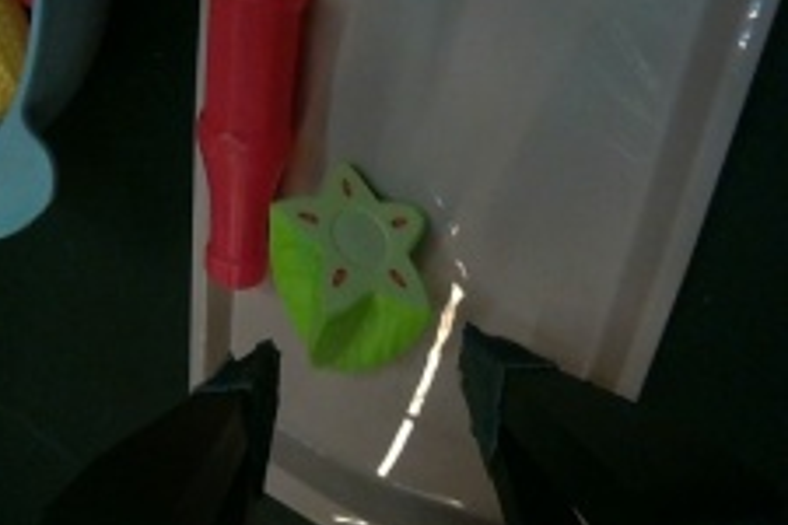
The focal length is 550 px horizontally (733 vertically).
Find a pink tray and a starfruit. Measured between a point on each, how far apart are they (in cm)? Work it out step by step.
Pink tray: pixel (590, 166), depth: about 15.3 cm
Starfruit: pixel (358, 264), depth: about 15.8 cm
Offset in the image plane: about 6.8 cm
Depth offset = 15.8 - 15.3 = 0.5 cm
Total distance = sqrt(offset in the image plane^2 + depth offset^2) = sqrt(6.8^2 + 0.5^2) = 6.8 cm
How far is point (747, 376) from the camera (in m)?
0.157
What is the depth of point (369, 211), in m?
0.164
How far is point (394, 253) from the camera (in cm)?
16.1
